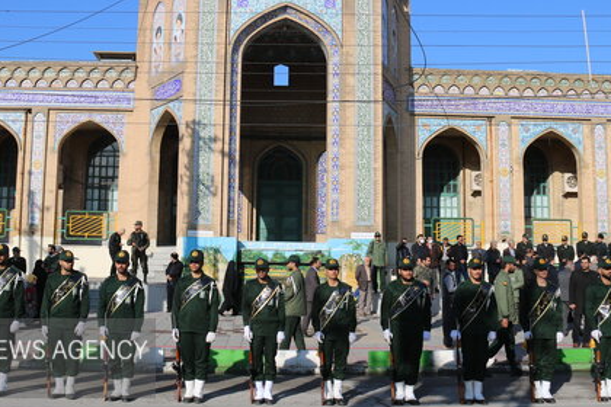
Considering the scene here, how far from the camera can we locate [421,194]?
21.4m

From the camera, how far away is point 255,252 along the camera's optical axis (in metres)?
17.7

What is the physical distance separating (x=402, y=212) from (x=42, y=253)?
11.3m

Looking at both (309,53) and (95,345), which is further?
(309,53)

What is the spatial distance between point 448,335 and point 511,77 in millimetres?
13344

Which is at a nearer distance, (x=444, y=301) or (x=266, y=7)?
(x=444, y=301)

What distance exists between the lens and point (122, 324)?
311 inches

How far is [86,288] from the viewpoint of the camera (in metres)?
8.12

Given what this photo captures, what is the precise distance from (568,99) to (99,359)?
1780cm

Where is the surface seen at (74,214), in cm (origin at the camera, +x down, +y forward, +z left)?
(34, 2084, 733)

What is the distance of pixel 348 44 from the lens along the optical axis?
18.1 metres

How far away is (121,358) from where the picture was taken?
7725mm

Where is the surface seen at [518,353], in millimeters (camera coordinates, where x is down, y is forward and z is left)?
(2368, 10644, -3355)

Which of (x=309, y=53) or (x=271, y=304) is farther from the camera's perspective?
(x=309, y=53)

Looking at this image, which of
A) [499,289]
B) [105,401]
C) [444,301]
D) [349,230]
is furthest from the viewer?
[349,230]

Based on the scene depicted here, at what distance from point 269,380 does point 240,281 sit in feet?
25.8

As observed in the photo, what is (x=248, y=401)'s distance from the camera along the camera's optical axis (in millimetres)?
7728

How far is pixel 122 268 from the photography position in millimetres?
7992

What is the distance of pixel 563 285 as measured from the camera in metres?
13.1

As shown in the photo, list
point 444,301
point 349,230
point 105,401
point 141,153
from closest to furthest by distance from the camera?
point 105,401, point 444,301, point 349,230, point 141,153

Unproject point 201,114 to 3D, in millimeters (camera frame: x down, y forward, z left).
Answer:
(-2405, 17646, 2795)

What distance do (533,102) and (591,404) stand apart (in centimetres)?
1558

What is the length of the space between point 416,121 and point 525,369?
41.2 ft
